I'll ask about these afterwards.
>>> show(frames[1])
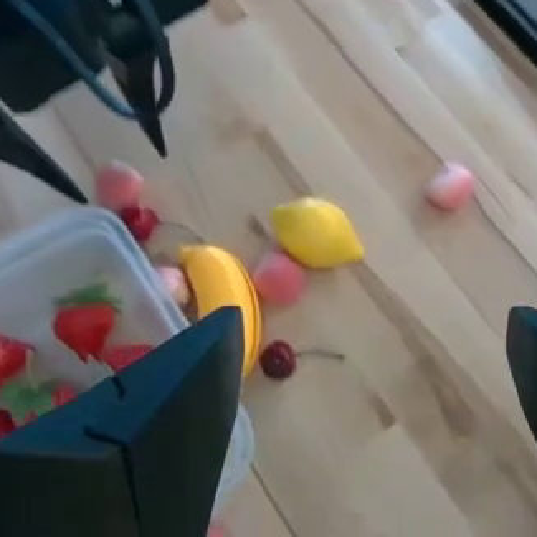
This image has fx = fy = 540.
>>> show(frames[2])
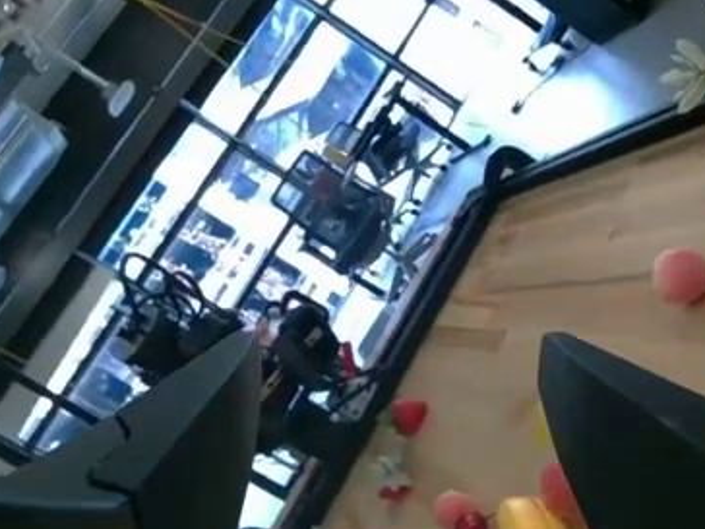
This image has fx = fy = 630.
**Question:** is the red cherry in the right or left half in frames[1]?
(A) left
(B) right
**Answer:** A

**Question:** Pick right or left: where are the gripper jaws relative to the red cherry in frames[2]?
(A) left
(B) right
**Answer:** A

